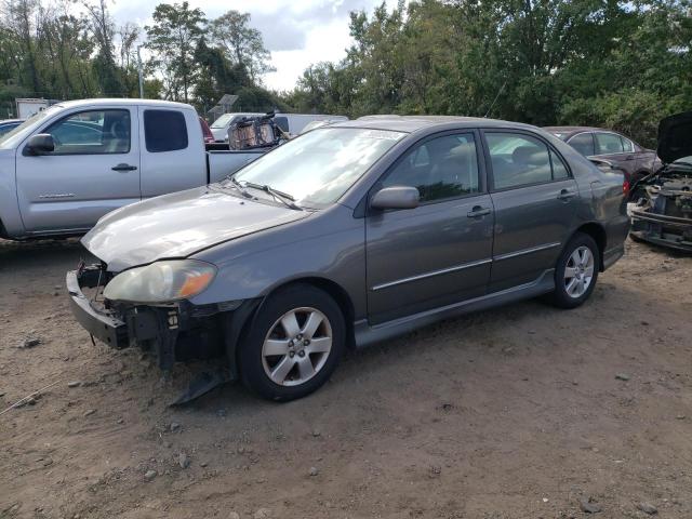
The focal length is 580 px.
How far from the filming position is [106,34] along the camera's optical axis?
1695 inches

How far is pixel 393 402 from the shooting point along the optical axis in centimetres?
356

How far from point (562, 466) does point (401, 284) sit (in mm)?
1474

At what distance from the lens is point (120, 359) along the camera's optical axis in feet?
13.3

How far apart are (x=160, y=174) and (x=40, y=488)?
181 inches

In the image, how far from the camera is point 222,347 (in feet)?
11.0

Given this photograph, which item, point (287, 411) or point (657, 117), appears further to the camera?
point (657, 117)

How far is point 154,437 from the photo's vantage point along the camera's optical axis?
10.3 feet

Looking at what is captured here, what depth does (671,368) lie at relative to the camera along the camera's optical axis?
413 centimetres

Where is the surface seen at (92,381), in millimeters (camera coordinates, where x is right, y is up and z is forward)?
(-1637, -785, 3766)

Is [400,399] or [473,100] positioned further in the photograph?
[473,100]

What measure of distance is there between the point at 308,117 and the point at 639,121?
1227 cm

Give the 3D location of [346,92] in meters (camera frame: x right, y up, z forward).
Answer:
(0.04, 12.72, 44.41)

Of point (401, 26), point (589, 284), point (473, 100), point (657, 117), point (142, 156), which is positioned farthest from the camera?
point (401, 26)

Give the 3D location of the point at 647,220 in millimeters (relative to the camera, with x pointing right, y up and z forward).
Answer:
(3858, 506, 7473)

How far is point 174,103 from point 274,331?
4.95 meters

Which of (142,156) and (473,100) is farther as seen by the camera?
(473,100)

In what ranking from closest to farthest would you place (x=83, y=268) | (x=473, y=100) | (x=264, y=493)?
(x=264, y=493)
(x=83, y=268)
(x=473, y=100)

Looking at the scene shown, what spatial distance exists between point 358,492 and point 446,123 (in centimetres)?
270

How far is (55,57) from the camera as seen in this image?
151ft

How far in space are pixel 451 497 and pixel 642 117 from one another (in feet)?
61.4

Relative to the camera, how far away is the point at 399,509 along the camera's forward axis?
8.64 ft

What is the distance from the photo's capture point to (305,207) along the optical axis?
12.2 ft
